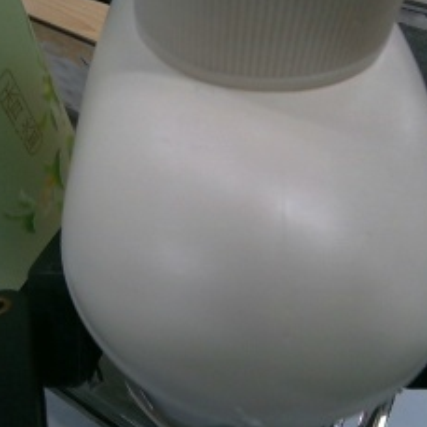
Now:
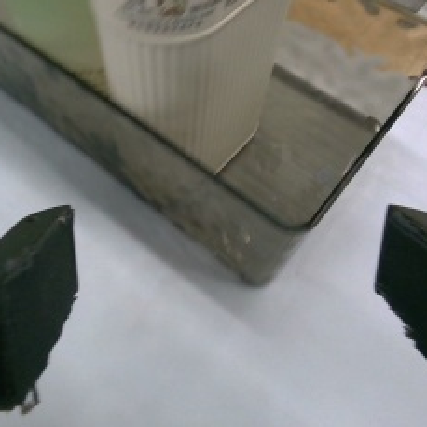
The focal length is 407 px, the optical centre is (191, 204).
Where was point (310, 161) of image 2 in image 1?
hidden
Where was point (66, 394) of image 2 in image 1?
out of view
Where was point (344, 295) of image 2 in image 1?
out of view
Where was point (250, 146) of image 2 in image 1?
hidden
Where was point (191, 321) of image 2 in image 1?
out of view
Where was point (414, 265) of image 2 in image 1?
on the gripper
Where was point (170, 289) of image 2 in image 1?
out of view
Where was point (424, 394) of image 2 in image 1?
out of view
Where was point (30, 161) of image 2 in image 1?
out of view
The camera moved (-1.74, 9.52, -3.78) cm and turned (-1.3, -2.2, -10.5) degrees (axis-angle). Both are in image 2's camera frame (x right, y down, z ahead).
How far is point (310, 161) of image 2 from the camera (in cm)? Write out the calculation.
Match in image 1: hidden, so can't triangulate
Estimated depth ≈ 25.9 cm
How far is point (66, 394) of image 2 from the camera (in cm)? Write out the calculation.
Match in image 1: out of view, so can't triangulate
Estimated depth ≈ 19.2 cm
